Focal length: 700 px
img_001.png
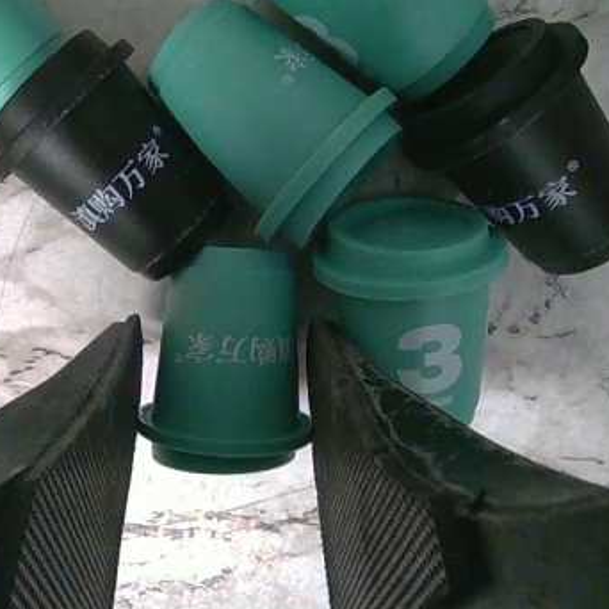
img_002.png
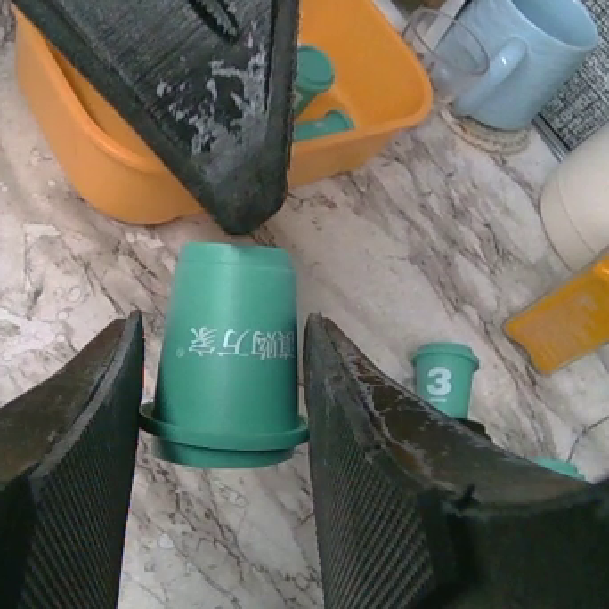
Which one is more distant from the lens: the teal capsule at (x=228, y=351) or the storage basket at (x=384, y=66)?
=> the storage basket
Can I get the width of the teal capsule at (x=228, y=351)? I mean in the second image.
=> 1.1 inches
